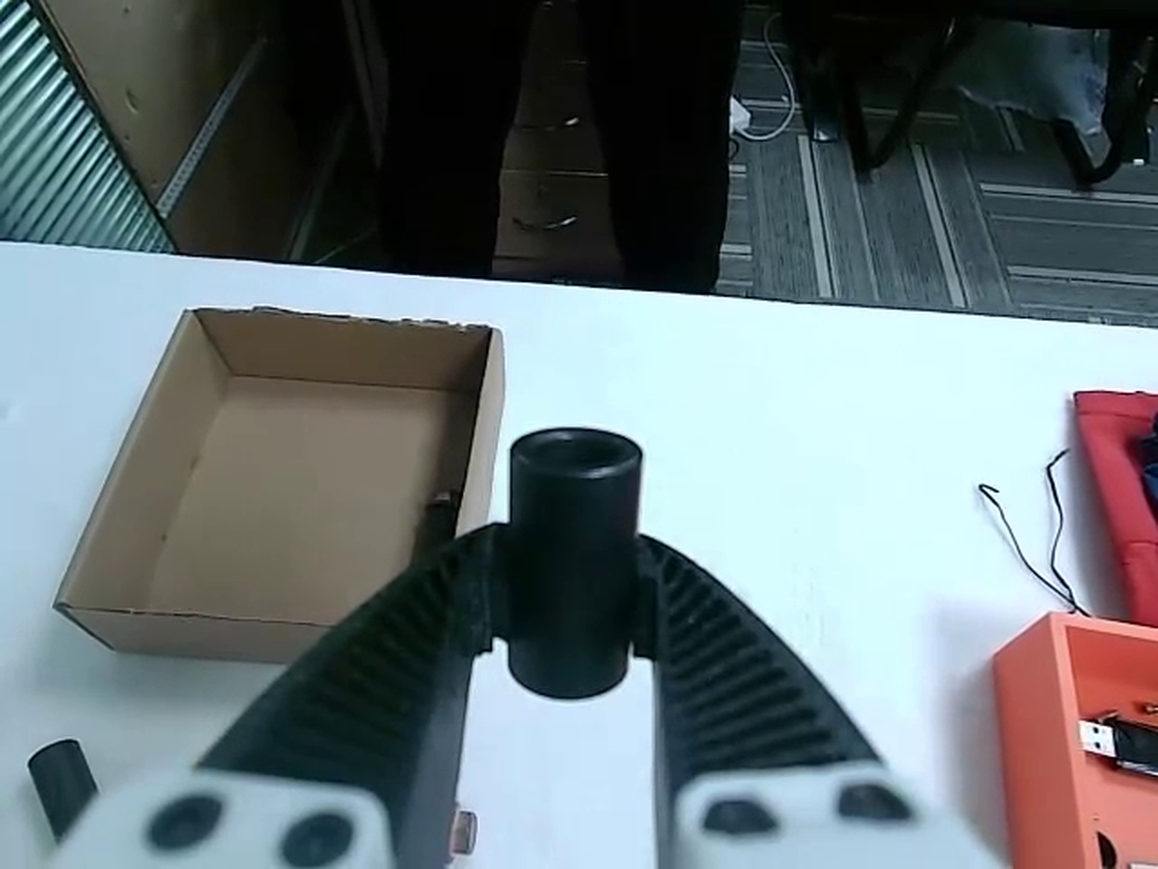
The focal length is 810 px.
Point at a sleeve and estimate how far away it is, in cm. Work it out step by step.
Position in the image: (578, 491)
Opposite edges: (506, 562), (638, 565)
Size in pixels = √((638 − 506)² + (565 − 562)²) = 132 px
Real size ≈ 2.3 cm
Distance = focal length × real size ÷ size in pixels = 810 × 2.3 ÷ 132 = 14.1 cm
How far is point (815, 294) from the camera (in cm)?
133.5
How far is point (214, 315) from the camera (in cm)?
38.6
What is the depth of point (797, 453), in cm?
40.6
